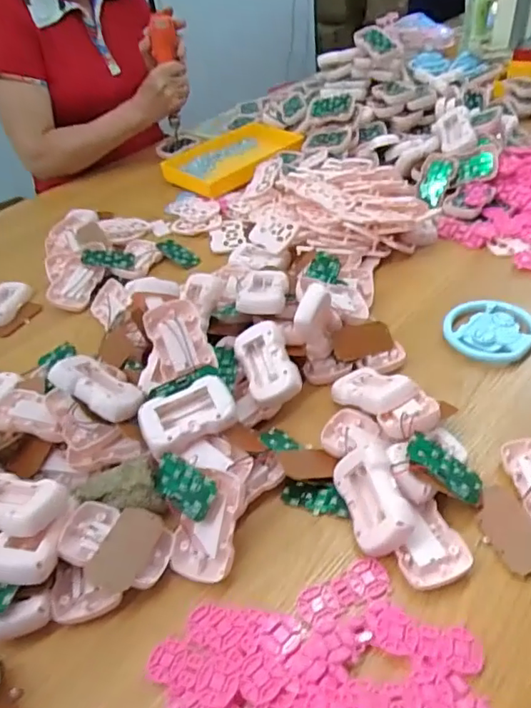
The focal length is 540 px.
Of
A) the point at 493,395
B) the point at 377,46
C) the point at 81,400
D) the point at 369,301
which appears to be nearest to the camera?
the point at 81,400

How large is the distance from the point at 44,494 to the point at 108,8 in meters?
1.07

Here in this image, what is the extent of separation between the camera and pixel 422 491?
0.45 meters

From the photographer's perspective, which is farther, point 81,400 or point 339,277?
point 339,277

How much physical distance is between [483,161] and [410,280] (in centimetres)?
26.0

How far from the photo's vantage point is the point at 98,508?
466mm

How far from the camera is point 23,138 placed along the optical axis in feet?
3.42

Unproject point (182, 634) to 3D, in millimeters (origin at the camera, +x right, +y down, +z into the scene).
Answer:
(-63, 214, 408)

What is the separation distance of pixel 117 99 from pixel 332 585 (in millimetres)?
1080

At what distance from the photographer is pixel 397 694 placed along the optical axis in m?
0.36

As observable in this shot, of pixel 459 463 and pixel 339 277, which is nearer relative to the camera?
pixel 459 463

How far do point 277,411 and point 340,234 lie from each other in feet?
1.00

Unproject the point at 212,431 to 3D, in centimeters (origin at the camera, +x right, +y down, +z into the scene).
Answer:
(-4.9, 7.2, 49.8)

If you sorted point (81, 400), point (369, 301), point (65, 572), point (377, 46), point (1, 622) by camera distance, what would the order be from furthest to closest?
point (377, 46) > point (369, 301) > point (81, 400) > point (65, 572) > point (1, 622)

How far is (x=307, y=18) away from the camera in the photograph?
2.36 m

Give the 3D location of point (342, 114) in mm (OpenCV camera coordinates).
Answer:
(139, -433, 984)

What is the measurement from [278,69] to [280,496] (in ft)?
7.99

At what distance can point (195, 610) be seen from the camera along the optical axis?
42.1cm

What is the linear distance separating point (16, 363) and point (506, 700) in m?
0.63

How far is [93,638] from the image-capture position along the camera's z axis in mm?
420

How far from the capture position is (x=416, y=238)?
0.79 m

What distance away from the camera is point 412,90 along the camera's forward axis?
99.8 cm
